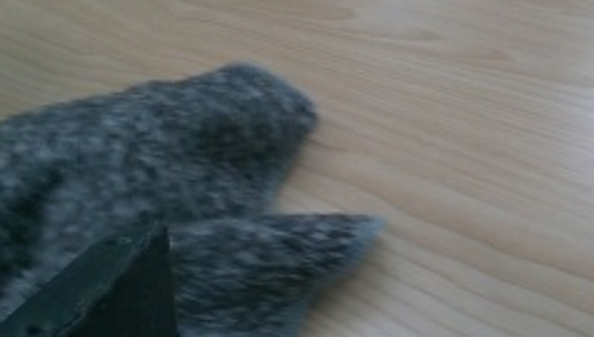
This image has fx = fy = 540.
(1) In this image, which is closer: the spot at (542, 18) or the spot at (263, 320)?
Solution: the spot at (263, 320)
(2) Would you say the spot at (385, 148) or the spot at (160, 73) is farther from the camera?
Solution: the spot at (160, 73)
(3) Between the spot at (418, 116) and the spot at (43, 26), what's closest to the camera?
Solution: the spot at (418, 116)
